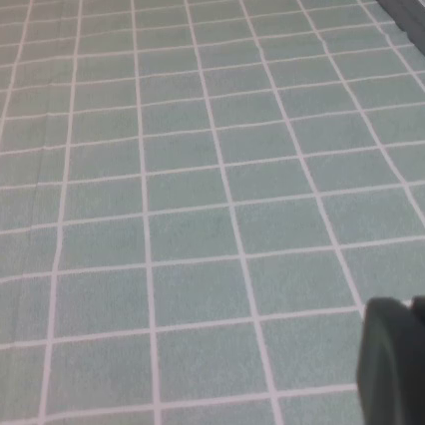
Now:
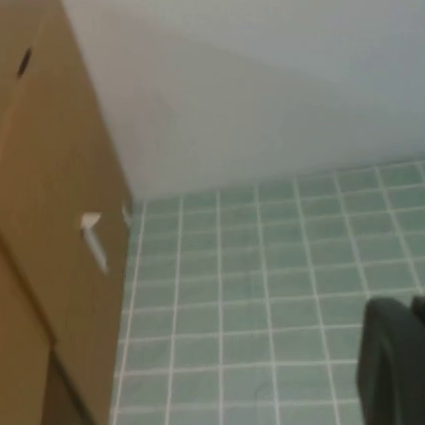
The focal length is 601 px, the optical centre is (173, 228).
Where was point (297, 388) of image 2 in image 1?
[98, 70]
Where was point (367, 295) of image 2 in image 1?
[185, 5]
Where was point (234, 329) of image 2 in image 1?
[37, 39]
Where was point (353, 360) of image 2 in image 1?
[162, 47]
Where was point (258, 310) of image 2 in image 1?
[67, 24]
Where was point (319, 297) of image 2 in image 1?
[135, 11]
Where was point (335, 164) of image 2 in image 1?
out of view
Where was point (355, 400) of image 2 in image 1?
[158, 72]
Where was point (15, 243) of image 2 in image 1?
out of view
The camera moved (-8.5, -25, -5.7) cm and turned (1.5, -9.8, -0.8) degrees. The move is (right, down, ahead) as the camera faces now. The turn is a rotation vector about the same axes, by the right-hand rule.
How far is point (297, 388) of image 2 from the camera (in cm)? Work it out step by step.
Same point in image 1: (98, 70)
Lens distortion: small
Corrected for the turn = (98, 70) rotated by (-1.5, 9.8, 0.8) degrees = (203, 87)
Shift in y = 87 − 388 = -301 px
Pixels from centre = 87 − 228 = -141 px
Depth = (focal length × move down − pixels from centre × move ahead) ÷ shift = (601 × (-25) − (-141) × (-5.7)) ÷ (-301) = (-15025 − 803.7) ÷ (-301) = -15828.7 ÷ (-301) = 52.6 cm
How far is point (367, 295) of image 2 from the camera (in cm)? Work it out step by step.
Same point in image 1: (185, 5)
Lens distortion: small
Corrected for the turn = (185, 5) rotated by (-1.5, 9.8, 0.8) degrees = (292, 20)
Shift in y = 20 − 295 = -275 px
Pixels from centre = 20 − 228 = -208 px
Depth = (focal length × move down − pixels from centre × move ahead) ÷ shift = (601 × (-25) − (-208) × (-5.7)) ÷ (-275) = (-15025 − 1185.6) ÷ (-275) = -16210.6 ÷ (-275) = 58.9 cm
